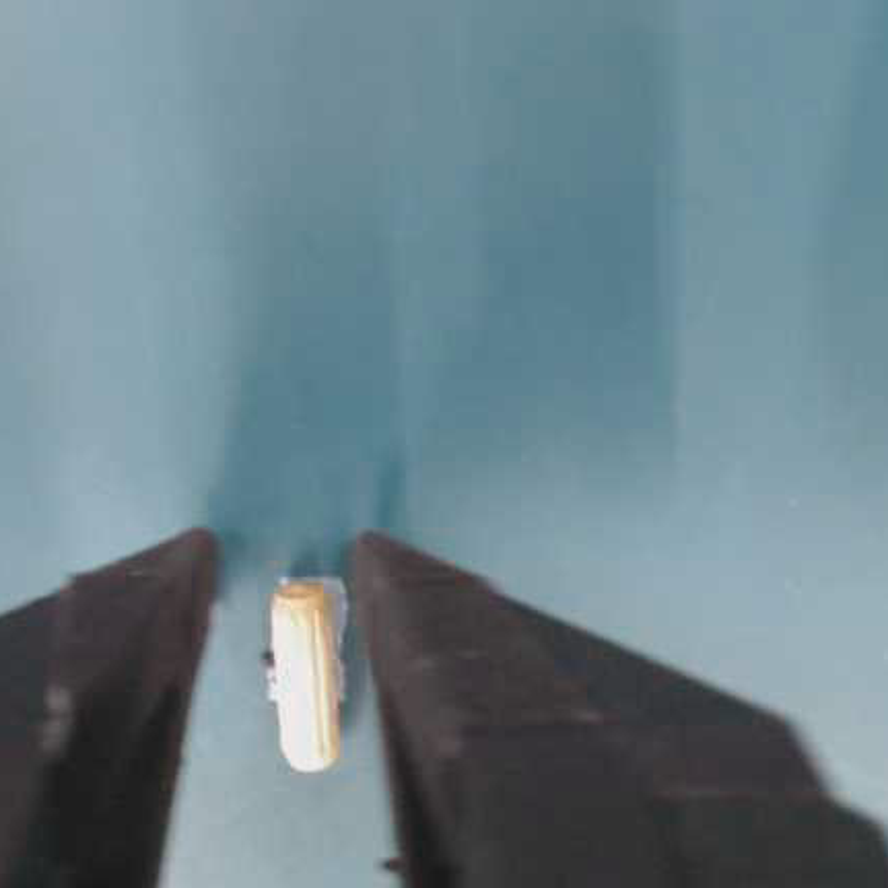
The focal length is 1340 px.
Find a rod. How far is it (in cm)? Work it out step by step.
Location: (305, 672)
Edge pixels: (303, 771), (308, 578)
Size in pixels = √((308 - 303)² + (771 - 578)²) = 193 px
True size ≈ 2.2 cm
Depth = focal length · true size / size in pixels = 1340 · 2.2 / 193 = 15.3 cm
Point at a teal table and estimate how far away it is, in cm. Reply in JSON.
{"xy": [654, 312], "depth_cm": 14.2}
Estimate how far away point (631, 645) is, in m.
0.153
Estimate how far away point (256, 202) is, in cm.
13.8
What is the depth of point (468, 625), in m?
0.112
